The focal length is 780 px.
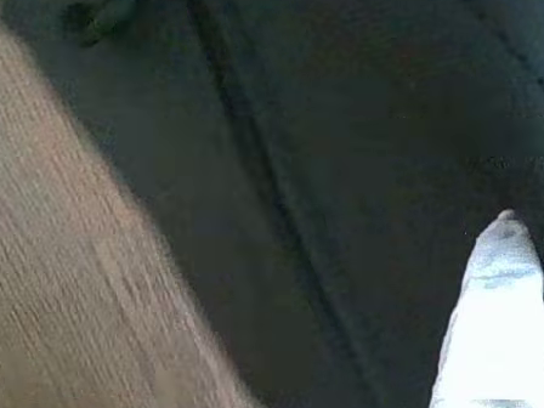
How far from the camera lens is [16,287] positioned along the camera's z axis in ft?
1.995

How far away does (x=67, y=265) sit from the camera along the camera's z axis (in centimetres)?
61.0

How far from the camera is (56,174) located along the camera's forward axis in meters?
0.606

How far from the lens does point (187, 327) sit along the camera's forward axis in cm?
61.9

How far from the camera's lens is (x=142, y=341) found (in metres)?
0.618

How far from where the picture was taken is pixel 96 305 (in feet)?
2.012

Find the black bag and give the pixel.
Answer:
[321, 89]

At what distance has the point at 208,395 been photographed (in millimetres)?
624

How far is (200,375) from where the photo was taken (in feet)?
2.044
